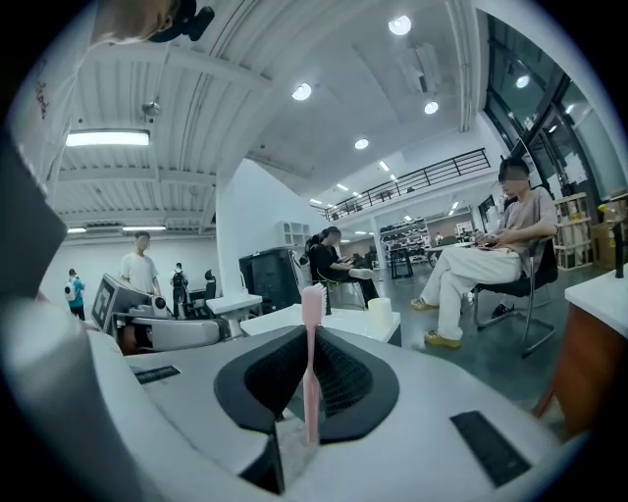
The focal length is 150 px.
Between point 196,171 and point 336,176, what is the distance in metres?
6.121

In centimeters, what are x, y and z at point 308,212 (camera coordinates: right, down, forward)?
(-17.0, -111.7, 430.7)

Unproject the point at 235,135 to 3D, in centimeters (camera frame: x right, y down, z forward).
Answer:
(-94.8, -138.6, 141.3)

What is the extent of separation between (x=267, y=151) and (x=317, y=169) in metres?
2.540

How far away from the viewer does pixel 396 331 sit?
1.528 ft

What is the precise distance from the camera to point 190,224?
3714 millimetres

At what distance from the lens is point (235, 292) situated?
184.6 centimetres

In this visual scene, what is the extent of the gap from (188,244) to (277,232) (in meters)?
3.015

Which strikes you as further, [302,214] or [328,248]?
[302,214]

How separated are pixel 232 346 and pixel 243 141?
2.104 m

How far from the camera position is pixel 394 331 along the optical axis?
452 millimetres

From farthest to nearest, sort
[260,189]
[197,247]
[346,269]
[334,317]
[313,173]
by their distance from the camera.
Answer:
[313,173] → [197,247] → [260,189] → [346,269] → [334,317]

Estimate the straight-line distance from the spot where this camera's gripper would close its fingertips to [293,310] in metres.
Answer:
0.847

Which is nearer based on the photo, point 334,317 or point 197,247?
point 334,317

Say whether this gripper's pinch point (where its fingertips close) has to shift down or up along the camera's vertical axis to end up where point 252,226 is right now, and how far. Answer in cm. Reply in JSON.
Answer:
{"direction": "up", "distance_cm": 53.9}

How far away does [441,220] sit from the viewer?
5.028 m

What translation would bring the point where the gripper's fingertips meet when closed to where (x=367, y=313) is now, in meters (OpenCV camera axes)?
(0.245, 0.232, 0.510)

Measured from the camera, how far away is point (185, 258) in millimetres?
3652

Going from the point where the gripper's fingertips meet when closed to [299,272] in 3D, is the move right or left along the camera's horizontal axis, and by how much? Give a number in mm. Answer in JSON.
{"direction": "left", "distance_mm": 216}

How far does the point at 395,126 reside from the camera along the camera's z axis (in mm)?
4348

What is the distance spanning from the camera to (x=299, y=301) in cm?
208.1

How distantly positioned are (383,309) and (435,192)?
590.2cm

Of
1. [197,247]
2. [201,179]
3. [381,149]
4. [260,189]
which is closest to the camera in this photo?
[201,179]

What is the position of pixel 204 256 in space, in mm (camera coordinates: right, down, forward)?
(-3412, 200, 4010)

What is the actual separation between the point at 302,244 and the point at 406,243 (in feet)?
13.358

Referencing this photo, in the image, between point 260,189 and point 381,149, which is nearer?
point 260,189

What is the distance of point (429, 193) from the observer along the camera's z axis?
4.313 m
